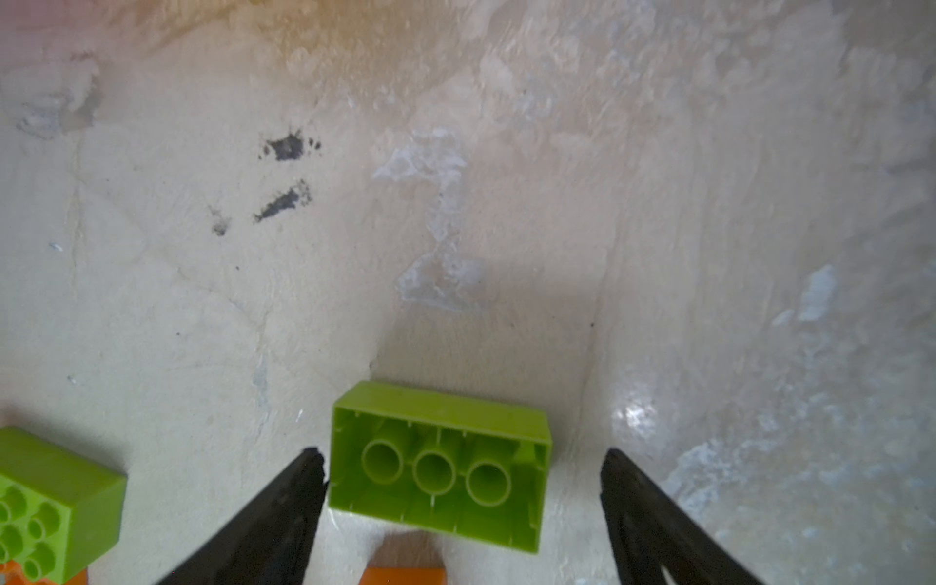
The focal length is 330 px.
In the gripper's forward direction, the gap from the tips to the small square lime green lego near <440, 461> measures 0.7 cm.
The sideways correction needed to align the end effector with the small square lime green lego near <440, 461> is 0.6 cm left.
